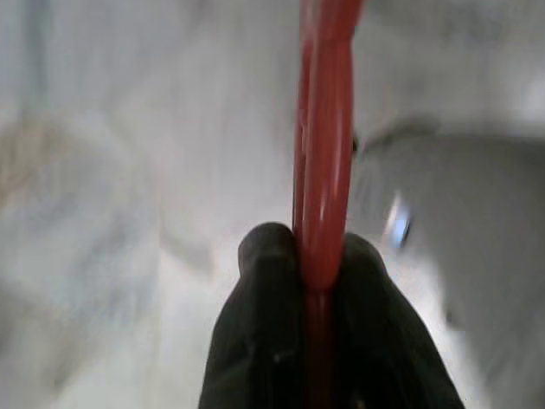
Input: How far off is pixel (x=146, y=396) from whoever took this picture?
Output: It's roughly 734 mm from the lens.
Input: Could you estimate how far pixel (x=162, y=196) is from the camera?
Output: Somewhere near 666 mm.
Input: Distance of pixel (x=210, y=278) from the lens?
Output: Looks like 682 mm.
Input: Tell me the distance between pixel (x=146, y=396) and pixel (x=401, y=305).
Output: 825 mm or so.
